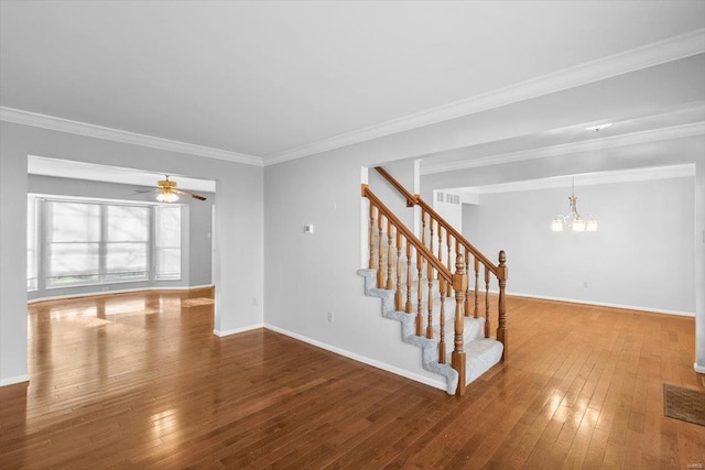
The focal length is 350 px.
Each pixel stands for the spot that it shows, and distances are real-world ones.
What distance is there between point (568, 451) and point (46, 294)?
949 cm

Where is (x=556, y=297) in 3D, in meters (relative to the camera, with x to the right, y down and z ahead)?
(4.46, 1.37, 7.56)

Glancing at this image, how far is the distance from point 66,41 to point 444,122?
2834 millimetres

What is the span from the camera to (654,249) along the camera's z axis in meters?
6.40

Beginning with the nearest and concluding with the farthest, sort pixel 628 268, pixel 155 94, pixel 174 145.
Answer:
pixel 155 94 < pixel 174 145 < pixel 628 268

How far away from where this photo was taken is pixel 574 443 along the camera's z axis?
7.77ft

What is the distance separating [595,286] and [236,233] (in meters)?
7.01

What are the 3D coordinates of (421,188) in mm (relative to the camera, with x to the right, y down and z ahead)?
(1327, -892, 6672)

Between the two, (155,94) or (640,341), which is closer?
(155,94)

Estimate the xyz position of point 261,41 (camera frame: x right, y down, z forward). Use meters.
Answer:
(-0.55, -1.18, 2.11)

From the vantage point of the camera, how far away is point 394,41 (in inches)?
83.3

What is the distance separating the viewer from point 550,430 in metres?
2.52

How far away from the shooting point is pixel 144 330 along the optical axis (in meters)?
5.13

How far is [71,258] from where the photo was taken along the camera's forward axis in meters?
7.84

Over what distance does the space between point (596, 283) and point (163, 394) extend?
773 centimetres

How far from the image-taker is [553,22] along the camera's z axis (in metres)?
1.92

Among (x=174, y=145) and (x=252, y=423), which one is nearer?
(x=252, y=423)

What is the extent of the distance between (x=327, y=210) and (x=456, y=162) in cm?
256

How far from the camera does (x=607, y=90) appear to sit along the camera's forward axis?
2416 millimetres

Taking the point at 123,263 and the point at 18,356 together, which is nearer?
the point at 18,356

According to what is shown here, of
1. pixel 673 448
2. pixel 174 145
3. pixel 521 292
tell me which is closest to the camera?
pixel 673 448

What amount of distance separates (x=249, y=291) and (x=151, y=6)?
157 inches

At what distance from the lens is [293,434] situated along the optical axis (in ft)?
8.09
